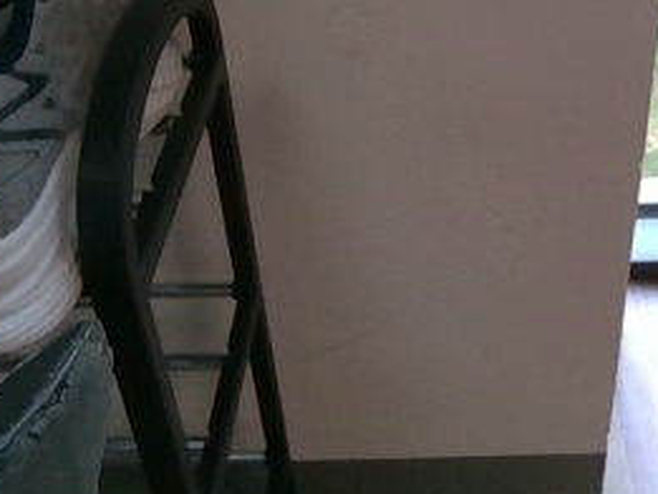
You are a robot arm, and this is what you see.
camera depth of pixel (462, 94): 542 mm
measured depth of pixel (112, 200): 307 mm
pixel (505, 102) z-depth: 546 mm
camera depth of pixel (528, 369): 688 mm
